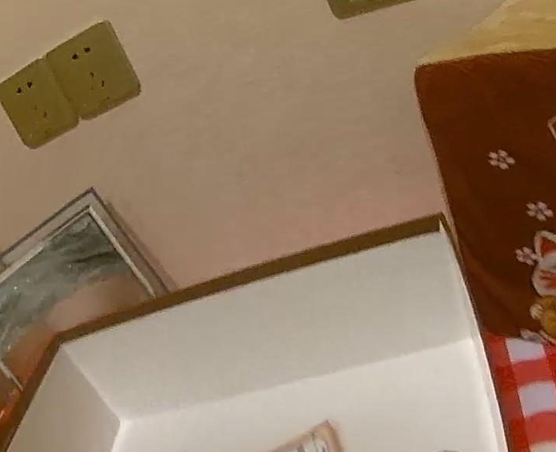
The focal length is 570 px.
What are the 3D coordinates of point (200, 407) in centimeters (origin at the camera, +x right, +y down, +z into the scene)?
(-6.9, 15.9, 49.1)

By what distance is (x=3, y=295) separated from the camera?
0.559m

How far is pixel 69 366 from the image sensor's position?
0.474 meters

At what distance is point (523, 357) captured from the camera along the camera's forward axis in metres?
0.393

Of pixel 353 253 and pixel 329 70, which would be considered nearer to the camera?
pixel 353 253

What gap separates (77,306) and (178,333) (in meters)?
0.195

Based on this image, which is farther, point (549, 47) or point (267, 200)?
point (267, 200)

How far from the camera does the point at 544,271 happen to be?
0.359 meters

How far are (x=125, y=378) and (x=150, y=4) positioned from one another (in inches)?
14.28

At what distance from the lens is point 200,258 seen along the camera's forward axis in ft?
2.216

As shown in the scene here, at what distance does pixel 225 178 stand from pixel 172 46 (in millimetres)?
154

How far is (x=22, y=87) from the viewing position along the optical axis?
60.3 cm

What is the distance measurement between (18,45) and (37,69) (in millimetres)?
39

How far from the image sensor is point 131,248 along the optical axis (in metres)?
0.636

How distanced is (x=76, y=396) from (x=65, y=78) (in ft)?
1.110

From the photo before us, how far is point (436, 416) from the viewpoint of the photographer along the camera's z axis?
37.8 centimetres

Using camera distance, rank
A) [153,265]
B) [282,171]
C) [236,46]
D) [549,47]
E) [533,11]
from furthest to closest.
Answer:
[153,265] > [282,171] > [236,46] > [533,11] > [549,47]

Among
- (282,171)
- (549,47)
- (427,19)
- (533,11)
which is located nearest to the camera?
(549,47)

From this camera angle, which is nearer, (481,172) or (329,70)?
(481,172)

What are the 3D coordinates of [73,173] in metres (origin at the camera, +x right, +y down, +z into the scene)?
(-0.238, -0.068, 0.650)

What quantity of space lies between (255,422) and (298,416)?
38 mm

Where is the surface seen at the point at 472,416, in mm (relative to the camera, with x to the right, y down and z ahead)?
(134, 126, 365)

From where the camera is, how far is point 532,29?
1.037ft
